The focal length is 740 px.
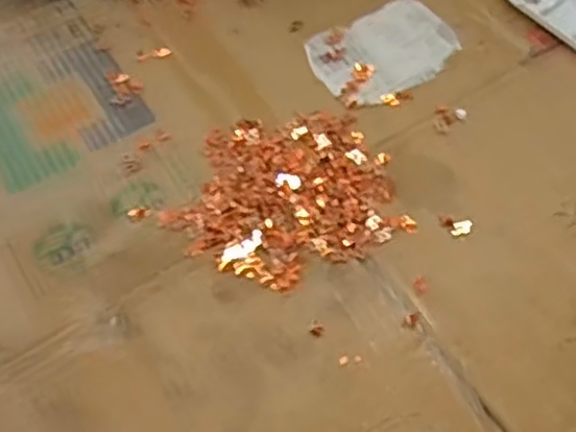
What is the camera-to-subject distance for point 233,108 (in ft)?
1.776

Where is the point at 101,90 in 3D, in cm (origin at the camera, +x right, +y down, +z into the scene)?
(-13.8, -9.4, 55.4)

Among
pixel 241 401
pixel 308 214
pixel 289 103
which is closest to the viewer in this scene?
pixel 241 401

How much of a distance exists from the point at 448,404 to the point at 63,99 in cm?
34.5

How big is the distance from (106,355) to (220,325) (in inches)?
2.71

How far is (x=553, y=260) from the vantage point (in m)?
0.476

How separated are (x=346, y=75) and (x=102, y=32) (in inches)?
7.77

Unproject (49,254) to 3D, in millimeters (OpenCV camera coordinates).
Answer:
(-153, 23, 491)

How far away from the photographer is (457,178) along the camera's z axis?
50.7 centimetres

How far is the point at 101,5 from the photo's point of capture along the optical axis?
0.596 metres

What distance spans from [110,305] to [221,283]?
0.069 metres

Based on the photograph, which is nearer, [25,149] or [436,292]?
[436,292]

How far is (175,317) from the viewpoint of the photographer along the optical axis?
0.469m

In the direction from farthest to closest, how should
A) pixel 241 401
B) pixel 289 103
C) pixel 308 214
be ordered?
pixel 289 103 > pixel 308 214 > pixel 241 401

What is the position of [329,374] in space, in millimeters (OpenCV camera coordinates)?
(25, 94, 450)

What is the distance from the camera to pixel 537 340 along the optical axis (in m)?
0.452

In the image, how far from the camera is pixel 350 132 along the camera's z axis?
1.727 feet

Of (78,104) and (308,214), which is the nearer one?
(308,214)

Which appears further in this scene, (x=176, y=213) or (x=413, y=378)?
(x=176, y=213)

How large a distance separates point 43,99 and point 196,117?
116mm

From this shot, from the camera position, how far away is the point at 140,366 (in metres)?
0.456

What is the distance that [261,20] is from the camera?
58.6 centimetres

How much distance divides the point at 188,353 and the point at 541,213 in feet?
0.812
